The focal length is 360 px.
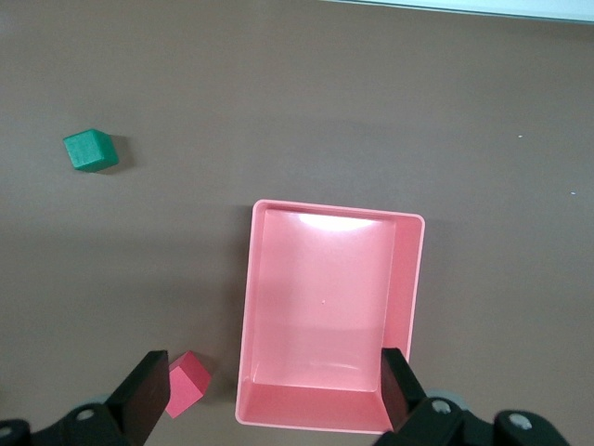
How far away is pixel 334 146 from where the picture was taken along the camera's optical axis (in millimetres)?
587

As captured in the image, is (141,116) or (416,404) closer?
(416,404)

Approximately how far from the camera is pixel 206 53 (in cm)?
57.3

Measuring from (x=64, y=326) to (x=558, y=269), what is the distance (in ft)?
2.75

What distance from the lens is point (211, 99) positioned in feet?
1.89

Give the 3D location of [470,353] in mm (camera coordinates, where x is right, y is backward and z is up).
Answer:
(293, -611, -221)

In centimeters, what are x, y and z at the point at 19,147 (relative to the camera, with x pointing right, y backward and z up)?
(-45.1, -57.2, 12.4)

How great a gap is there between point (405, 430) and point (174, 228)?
54.9cm

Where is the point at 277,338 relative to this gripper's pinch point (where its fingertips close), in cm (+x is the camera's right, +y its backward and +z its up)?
(-2.5, -43.5, -13.1)

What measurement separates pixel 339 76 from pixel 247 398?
20.76 inches

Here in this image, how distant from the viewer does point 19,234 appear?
0.58 metres

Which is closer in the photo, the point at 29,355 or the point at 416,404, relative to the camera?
the point at 416,404

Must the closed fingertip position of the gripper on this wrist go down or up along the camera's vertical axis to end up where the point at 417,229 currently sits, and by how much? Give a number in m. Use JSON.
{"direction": "up", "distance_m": 0.053}

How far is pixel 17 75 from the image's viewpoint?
567 mm

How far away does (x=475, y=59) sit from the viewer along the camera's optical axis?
23.04 inches

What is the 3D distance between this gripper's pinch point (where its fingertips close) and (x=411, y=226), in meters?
0.41

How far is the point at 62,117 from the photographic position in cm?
57.2

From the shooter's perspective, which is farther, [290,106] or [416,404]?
[290,106]

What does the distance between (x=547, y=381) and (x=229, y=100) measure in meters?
0.72

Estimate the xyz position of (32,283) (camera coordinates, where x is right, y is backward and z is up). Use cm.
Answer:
(-43.9, -58.4, -9.8)

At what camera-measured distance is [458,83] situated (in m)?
0.59

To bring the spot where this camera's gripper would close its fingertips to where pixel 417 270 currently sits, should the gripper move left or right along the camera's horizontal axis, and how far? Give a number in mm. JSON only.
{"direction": "right", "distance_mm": 176}

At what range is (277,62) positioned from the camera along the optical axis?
1.893ft

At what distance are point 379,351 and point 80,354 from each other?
50.0 cm

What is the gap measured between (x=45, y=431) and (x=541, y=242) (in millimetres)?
697
